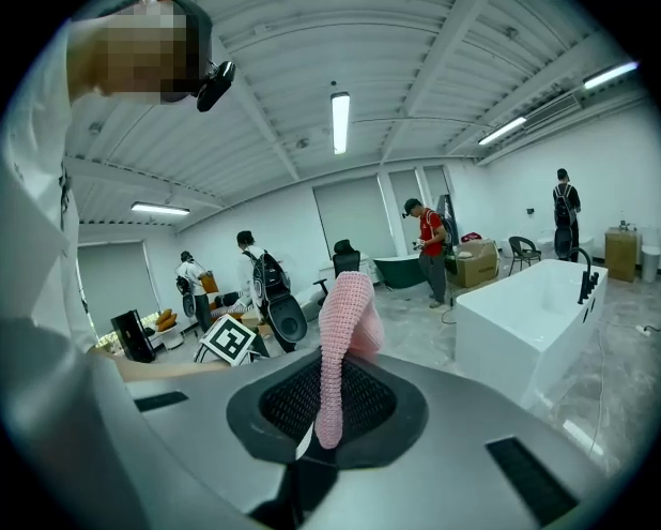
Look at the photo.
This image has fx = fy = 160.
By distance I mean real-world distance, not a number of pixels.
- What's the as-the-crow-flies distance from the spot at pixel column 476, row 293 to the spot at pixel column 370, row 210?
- The actual distance between the spot at pixel column 476, row 293 and the spot at pixel column 370, row 210 is close to 3.02 meters.
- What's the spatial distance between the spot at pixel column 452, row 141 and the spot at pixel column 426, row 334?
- The 3D distance between the spot at pixel column 452, row 141 and the spot at pixel column 426, row 334 comes to 4.08 meters.
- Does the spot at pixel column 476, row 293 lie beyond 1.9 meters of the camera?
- no
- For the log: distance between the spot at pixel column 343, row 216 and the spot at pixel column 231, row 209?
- Measured in 3D, the distance from the spot at pixel column 343, row 216 to the spot at pixel column 231, row 209 is 2.70 meters.
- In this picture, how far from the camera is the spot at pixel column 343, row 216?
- The picture puts the spot at pixel column 343, row 216 at a depth of 3.61 meters.
